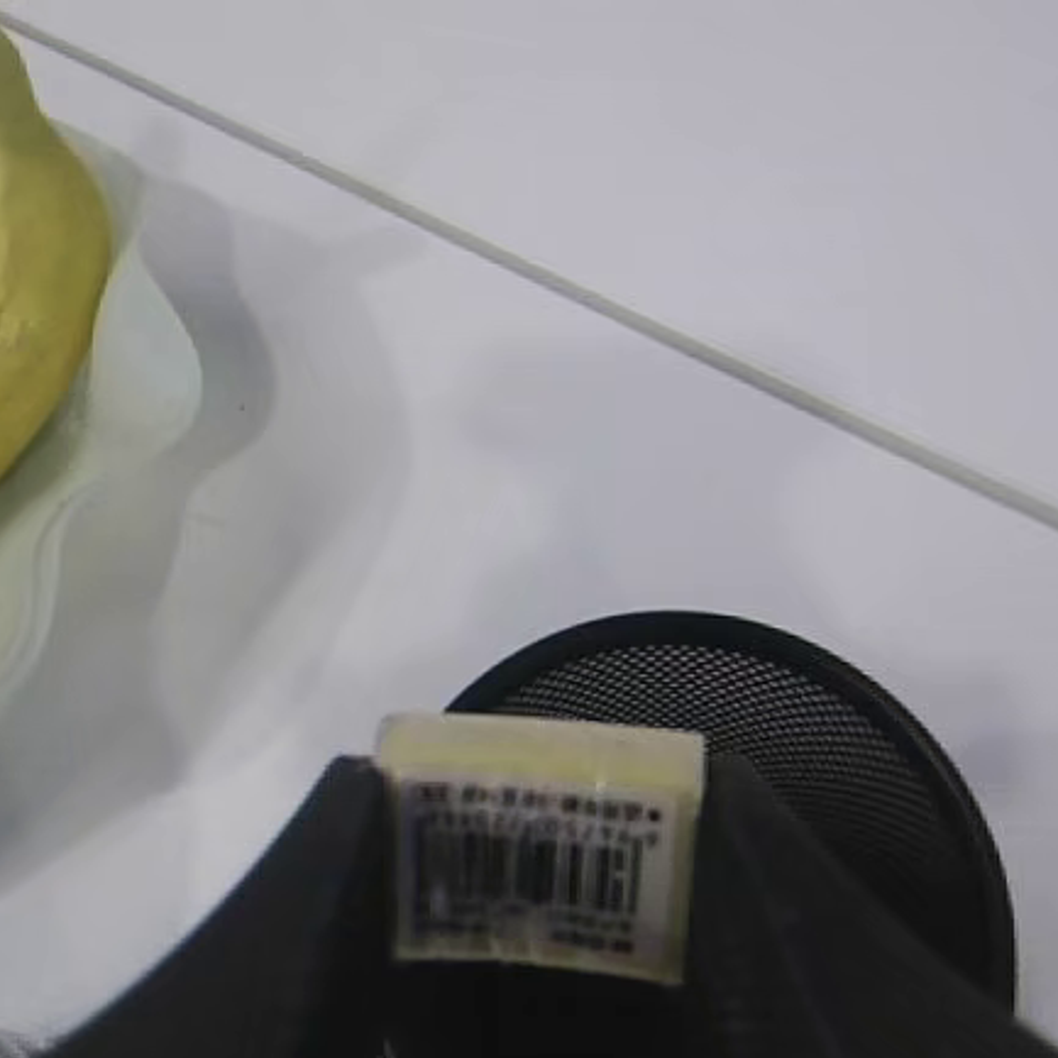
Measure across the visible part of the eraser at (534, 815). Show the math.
Actual size ~ 2.3 cm
Endpoints: (520, 963), (544, 720)
Size in the image = sqrt((544 - 520)**2 + (963 - 720)**2) = 244 px
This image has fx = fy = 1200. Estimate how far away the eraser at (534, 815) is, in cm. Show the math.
Depth = focal length * actual size / size in the image = 1200 * 2.3 / 244 = 11.3 cm
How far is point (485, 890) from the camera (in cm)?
11.2
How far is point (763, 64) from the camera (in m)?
0.385
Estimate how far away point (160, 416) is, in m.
0.281
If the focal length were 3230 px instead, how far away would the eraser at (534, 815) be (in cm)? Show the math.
Depth = focal length * actual size / size in the image = 3230 * 2.3 / 244 = 30.4 cm
